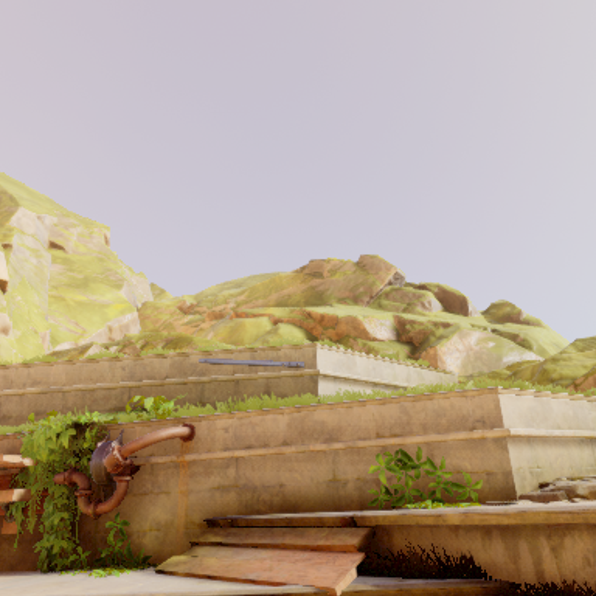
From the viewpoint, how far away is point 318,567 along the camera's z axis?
14.4ft

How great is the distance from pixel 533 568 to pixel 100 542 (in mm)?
5708

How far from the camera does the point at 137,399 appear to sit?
28.0 ft

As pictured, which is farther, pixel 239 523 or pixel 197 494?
pixel 197 494

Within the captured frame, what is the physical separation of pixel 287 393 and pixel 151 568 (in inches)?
145

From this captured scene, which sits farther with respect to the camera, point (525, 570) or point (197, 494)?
point (197, 494)

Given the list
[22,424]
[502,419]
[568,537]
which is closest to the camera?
[568,537]

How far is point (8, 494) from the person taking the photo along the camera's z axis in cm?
698

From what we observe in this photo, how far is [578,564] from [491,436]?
8.06 ft

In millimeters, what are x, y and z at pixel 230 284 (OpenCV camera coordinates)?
(-3895, -675, 29391)

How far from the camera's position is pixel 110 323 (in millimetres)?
20272

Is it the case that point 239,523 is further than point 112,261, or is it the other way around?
point 112,261

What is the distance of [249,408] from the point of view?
749 cm

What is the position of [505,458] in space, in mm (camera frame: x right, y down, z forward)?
(2550, 1986, 5924)

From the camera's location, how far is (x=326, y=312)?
17.8 meters

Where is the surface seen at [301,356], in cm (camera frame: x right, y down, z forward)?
(9, 113, 939)

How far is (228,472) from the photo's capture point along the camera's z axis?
267 inches

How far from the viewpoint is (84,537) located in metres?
6.99

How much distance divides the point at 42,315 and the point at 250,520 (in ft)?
48.2

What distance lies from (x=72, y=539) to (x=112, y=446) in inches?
51.7

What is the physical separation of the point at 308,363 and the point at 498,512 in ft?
18.3

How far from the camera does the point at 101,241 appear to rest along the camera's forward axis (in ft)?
80.3

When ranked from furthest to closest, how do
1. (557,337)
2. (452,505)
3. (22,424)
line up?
(557,337) > (22,424) > (452,505)
